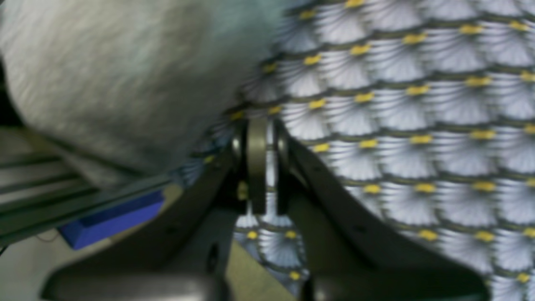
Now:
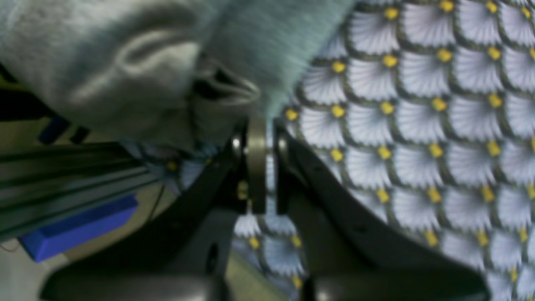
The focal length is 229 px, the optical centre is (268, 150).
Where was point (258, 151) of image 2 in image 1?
moved
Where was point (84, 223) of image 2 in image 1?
[115, 216]
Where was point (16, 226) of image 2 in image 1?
[56, 218]
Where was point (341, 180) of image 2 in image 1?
hidden
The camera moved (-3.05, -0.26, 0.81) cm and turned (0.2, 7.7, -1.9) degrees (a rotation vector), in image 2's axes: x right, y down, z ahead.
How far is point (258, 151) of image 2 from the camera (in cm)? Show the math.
Match in image 1: it moved, so can't triangulate
Estimated depth ≈ 9.5 cm
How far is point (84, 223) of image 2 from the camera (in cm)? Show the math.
Match in image 1: (115, 216)
Lens distortion: small
With the camera's turn undone = (115, 216) rotated by (-0.2, -7.7, 1.9) degrees = (63, 218)
Disparity in x = 63 - 84 = -21 px
Pixels from centre = 63 - 268 = -205 px
Depth = (focal length * move right - pixels from centre * move ahead) / disparity = (229 * (-3.05) - (-205) * 0.81) / (-21) = (-698.45 - (-166.05)) / (-21) = -532.4 / (-21) = 25.4 cm
